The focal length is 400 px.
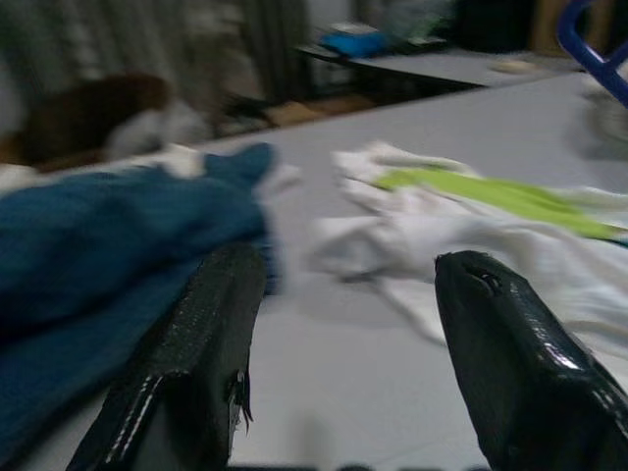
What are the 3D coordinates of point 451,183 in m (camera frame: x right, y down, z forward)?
(0.149, -0.057, 0.436)

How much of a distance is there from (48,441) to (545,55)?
4.181ft

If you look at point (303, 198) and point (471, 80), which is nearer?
point (303, 198)

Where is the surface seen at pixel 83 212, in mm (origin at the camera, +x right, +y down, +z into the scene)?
(-152, -15, 261)

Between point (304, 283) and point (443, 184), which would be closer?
point (304, 283)

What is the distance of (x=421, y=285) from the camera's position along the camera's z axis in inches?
11.68

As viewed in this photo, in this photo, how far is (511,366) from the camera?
2.55 inches

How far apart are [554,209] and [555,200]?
0.020m

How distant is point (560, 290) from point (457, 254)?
0.207 metres

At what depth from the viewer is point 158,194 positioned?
337 millimetres

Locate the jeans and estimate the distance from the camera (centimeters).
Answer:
(109, 235), 27.5 centimeters

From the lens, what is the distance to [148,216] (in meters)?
0.309

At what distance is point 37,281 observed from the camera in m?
0.229

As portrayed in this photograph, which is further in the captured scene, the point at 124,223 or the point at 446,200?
the point at 446,200

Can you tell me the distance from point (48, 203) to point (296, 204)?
0.832 feet

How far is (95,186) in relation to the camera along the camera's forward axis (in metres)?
0.290

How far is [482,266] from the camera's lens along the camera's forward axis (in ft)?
0.269

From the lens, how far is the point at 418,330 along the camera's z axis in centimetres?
27.3
